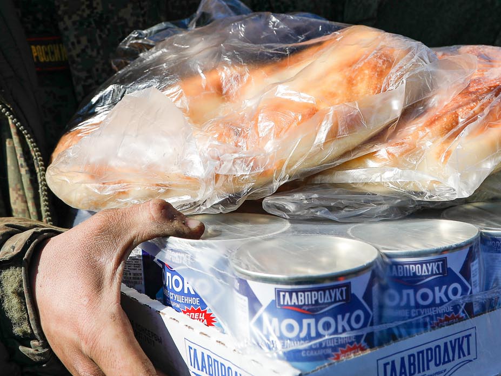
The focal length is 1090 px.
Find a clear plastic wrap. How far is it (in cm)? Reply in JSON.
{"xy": [296, 118], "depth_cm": 61.7}
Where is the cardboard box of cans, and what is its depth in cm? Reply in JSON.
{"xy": [371, 311], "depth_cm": 53.9}
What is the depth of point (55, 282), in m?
0.60
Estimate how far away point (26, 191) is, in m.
0.72
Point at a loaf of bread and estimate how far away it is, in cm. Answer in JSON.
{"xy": [239, 118], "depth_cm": 63.3}
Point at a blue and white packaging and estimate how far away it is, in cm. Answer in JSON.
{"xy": [385, 368], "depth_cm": 54.2}
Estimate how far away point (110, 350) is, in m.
0.57
